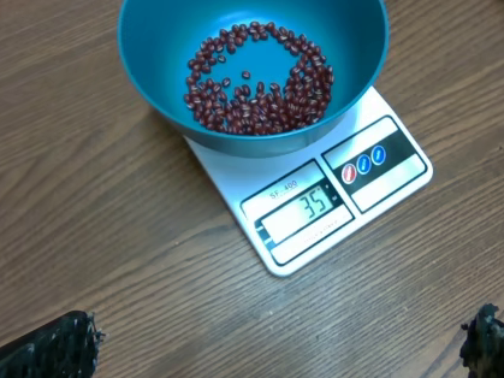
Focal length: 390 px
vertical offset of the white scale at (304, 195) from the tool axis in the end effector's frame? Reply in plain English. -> The gripper's vertical error to the white scale at (304, 195), expressed in its own frame, is 5.6 cm down.
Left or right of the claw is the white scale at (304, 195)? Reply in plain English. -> Measured against the claw, the white scale lies right.
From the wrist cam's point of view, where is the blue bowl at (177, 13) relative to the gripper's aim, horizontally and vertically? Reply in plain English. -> Centering the claw on the blue bowl means moving it 8.0 cm left and 6.7 cm up.
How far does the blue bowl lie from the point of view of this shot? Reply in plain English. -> The z-distance from the camera to the blue bowl is 28.4 cm.
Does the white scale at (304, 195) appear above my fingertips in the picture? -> Yes.
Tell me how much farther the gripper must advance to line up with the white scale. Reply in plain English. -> The along-axis distance from the fingertips to the white scale works out to 19.2 cm.
